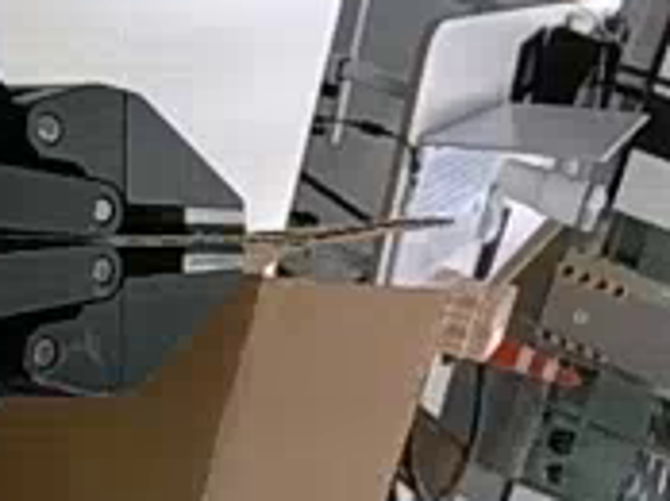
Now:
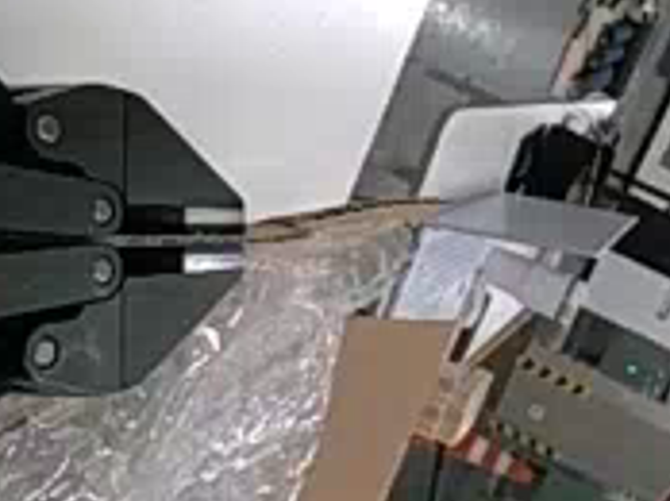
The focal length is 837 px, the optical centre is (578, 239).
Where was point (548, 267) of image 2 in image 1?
[567, 176]
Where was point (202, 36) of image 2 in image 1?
out of view
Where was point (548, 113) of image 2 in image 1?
[548, 15]
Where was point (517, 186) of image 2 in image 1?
[524, 95]
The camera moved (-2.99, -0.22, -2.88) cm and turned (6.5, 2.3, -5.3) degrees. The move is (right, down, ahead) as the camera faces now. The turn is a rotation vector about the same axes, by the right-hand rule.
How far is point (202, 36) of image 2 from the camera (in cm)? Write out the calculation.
Match in image 1: out of view, so can't triangulate
Estimated depth ~ 36.9 cm
